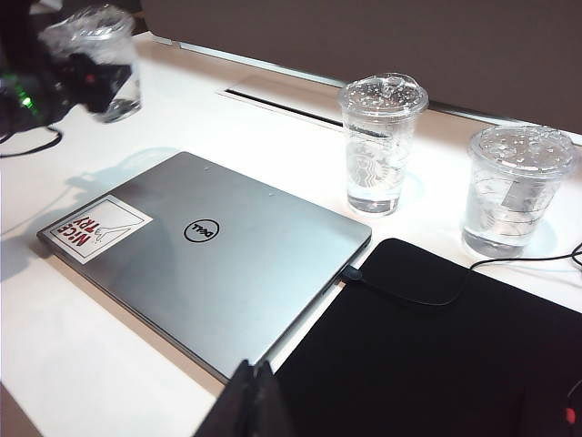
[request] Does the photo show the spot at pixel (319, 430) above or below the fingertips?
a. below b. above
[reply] a
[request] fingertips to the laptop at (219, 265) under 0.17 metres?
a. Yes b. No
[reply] b
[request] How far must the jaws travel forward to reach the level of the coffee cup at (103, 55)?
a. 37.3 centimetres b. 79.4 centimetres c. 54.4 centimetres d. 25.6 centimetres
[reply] a
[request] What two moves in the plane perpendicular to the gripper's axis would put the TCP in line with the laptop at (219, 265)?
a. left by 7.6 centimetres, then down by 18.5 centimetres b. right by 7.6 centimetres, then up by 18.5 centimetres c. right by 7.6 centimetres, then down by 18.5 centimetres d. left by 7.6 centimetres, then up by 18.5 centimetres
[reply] a
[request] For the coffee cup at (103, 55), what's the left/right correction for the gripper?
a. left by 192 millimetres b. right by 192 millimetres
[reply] a
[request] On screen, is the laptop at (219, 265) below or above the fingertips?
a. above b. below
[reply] a
